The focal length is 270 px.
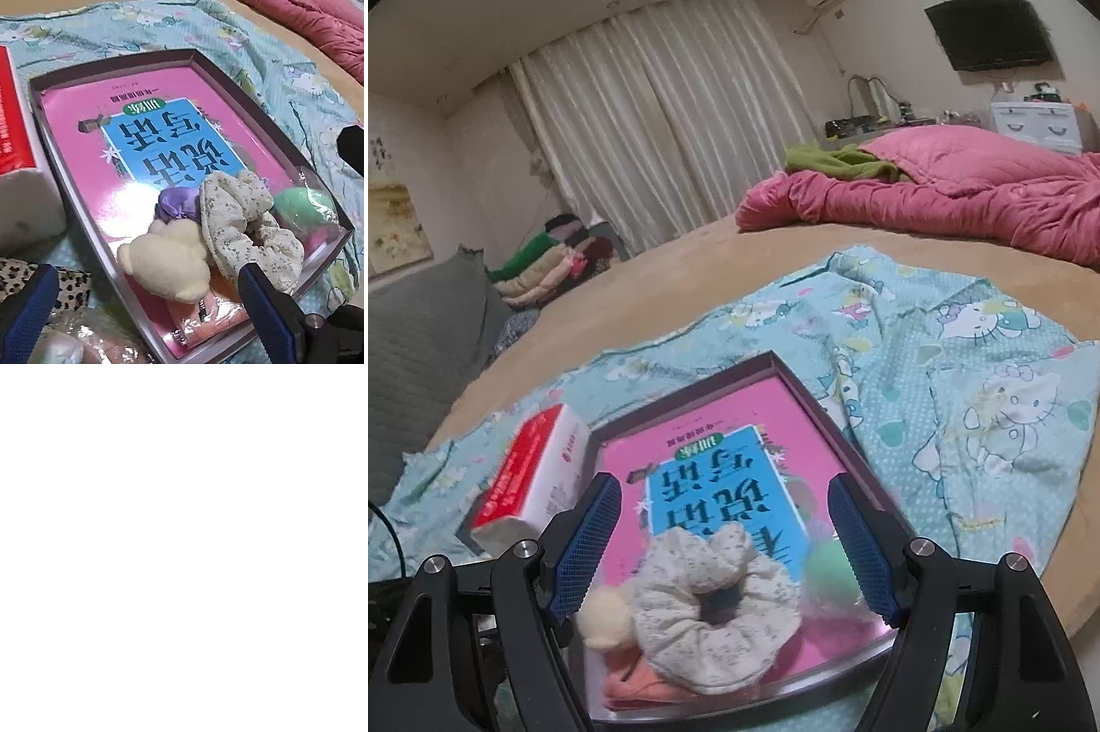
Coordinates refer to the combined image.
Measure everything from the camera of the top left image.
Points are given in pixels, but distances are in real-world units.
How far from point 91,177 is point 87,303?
0.349 feet

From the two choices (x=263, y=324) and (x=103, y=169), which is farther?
(x=103, y=169)

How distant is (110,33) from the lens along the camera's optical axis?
379 millimetres

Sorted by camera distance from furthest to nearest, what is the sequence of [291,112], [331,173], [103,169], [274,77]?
[274,77] → [291,112] → [331,173] → [103,169]

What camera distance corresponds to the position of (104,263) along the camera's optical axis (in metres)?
0.159

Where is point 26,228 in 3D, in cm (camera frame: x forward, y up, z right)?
(15.9, -3.1, -10.6)

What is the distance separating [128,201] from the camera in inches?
8.58

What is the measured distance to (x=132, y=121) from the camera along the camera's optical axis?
26.8 centimetres

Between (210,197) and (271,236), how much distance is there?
6.6 centimetres

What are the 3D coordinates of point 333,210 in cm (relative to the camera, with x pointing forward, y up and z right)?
(21.7, -2.4, 14.0)

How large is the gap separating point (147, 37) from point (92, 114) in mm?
215

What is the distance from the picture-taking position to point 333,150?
340 millimetres

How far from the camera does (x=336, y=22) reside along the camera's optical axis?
1.834 ft

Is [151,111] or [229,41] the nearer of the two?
[151,111]

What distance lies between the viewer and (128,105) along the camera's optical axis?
0.916 ft

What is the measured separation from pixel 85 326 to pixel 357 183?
1.188 feet

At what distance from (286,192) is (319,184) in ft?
0.128

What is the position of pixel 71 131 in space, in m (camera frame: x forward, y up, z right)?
(0.241, 0.050, -0.106)

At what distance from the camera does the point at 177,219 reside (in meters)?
0.186

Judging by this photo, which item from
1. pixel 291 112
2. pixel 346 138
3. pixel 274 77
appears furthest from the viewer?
pixel 274 77

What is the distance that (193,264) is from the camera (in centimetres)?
16.0

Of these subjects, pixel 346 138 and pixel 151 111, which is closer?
pixel 346 138

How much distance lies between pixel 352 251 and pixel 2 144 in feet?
1.122
